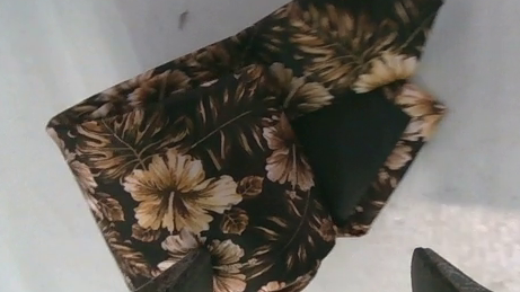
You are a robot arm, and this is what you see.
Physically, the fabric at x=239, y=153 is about 10.6cm in length.
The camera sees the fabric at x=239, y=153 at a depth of 14.2cm.
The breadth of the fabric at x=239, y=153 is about 7.5cm.
